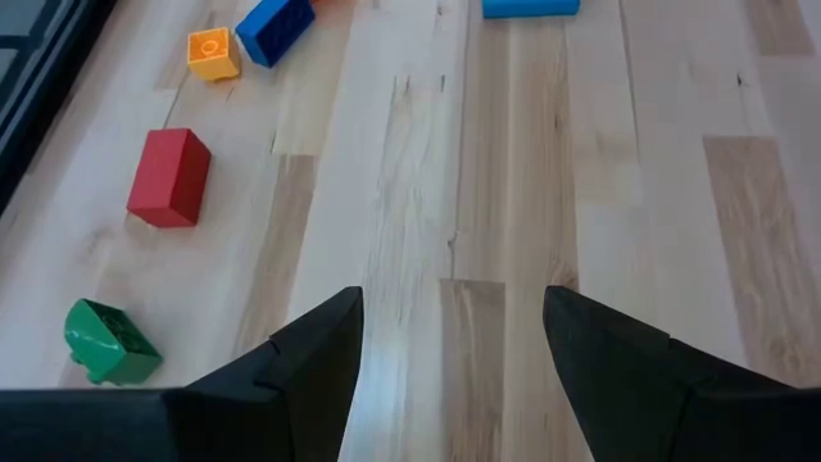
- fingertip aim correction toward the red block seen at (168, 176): left 0.168 m; up 0.001 m
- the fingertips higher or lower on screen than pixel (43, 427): higher
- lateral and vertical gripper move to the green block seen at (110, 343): left 0.175 m; down 0.075 m
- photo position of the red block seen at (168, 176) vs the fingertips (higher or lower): higher
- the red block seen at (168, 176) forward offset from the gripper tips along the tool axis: 0.164 m
